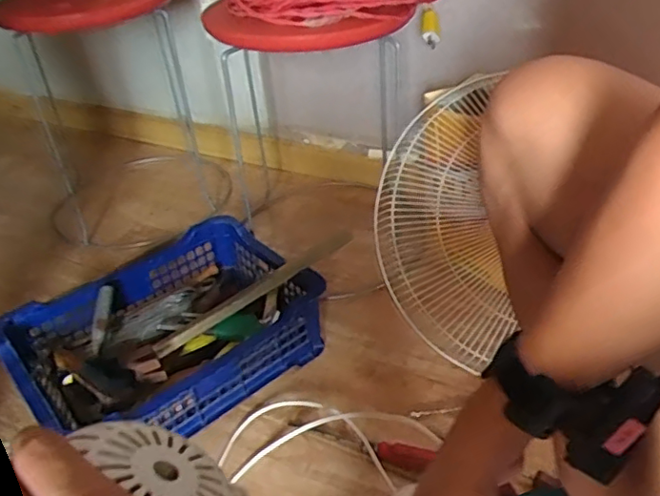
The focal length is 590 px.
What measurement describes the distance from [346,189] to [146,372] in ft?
2.063

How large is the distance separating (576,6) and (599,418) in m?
0.698

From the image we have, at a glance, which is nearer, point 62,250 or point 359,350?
point 359,350

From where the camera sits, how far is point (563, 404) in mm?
326

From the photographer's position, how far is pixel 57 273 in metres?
1.042

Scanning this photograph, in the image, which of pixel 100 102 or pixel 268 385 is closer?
pixel 268 385

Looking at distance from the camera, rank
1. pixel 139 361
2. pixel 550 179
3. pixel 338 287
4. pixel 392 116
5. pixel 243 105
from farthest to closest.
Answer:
pixel 243 105
pixel 392 116
pixel 338 287
pixel 139 361
pixel 550 179

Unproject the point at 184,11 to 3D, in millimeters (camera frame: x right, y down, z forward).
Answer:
(-292, -472, 1188)

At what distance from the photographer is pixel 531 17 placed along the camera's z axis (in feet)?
2.905

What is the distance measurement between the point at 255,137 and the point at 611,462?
1046mm

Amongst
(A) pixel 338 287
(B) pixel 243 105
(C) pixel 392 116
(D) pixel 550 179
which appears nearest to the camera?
(D) pixel 550 179

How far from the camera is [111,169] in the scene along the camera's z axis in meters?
1.407

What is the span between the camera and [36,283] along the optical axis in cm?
101.7

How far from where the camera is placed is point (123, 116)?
1.535m

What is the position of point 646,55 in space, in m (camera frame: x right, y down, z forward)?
(0.450, -0.273, 0.830)

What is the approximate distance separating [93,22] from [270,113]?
37.4cm

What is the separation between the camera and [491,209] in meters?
0.491

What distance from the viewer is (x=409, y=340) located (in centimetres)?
85.2

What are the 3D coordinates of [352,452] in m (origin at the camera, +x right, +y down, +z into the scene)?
(0.027, 0.244, 0.708)

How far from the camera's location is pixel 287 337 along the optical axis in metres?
0.789

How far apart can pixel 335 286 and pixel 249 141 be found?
0.468 metres

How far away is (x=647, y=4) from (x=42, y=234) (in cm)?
109.9

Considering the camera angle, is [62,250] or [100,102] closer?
[62,250]
